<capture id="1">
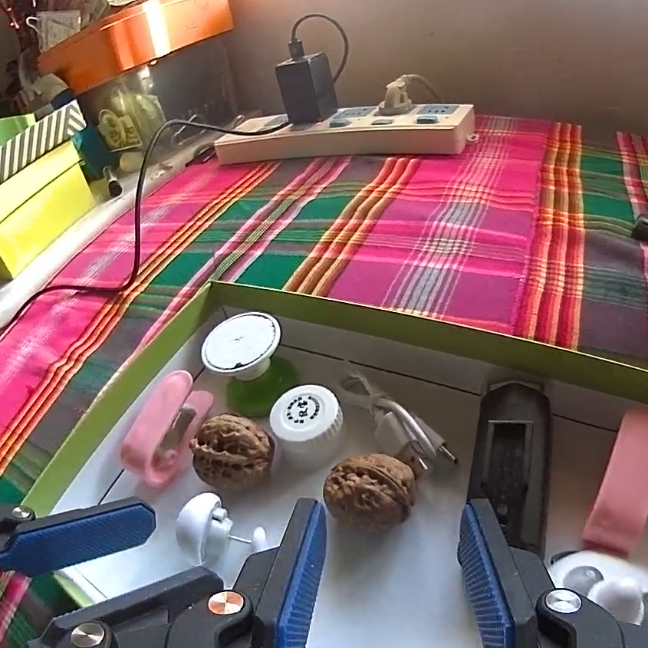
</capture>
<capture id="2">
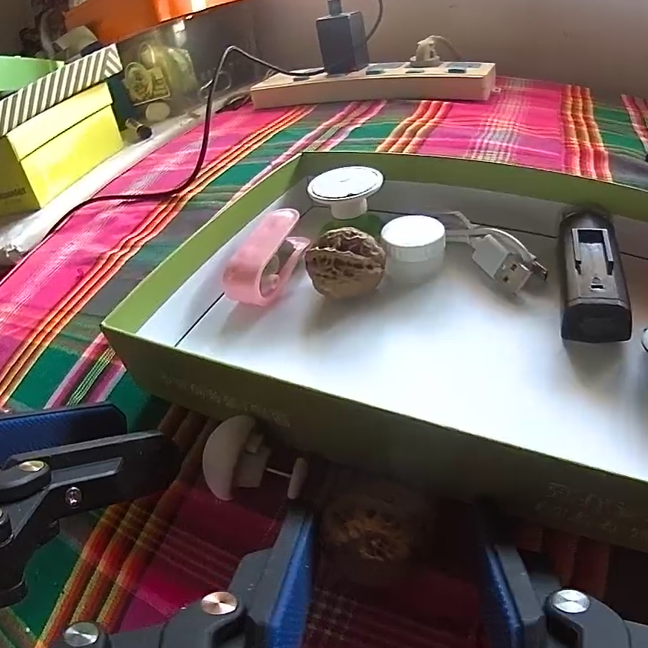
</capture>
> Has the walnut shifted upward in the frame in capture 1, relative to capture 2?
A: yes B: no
B: no
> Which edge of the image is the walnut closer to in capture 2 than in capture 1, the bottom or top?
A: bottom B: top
B: top
